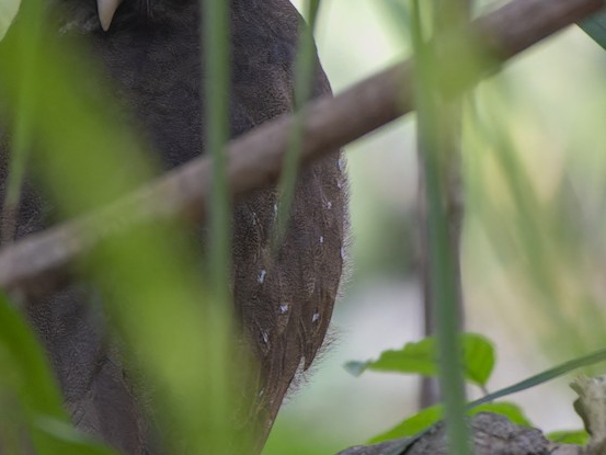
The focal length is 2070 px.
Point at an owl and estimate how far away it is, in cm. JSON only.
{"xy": [164, 102], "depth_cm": 96.4}
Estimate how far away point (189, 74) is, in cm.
98.3
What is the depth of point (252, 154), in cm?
53.0
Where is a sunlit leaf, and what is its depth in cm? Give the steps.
Pixel: (437, 414)
Edge pixels: (368, 440), (523, 411)
Apparent span = sqrt((523 - 368)^2 + (440 - 411)^2) = 158 px
Actual span: about 6.0 cm
Depth = focal length * actual span / apparent span = 2070 * 6.0 / 158 = 78.6 cm
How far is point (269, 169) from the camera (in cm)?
52.9
